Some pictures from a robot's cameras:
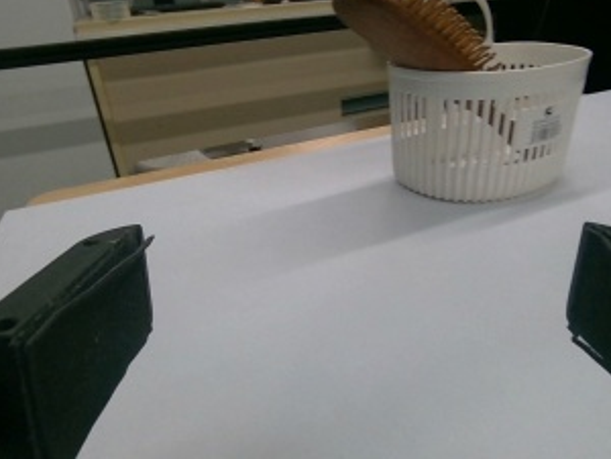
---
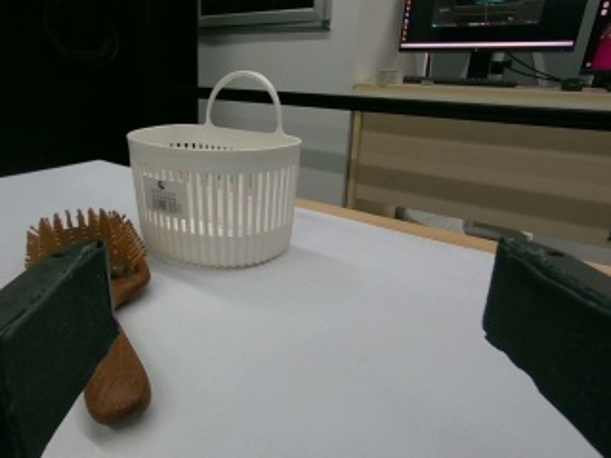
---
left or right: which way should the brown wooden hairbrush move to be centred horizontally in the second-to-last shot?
left
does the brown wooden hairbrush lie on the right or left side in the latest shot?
left
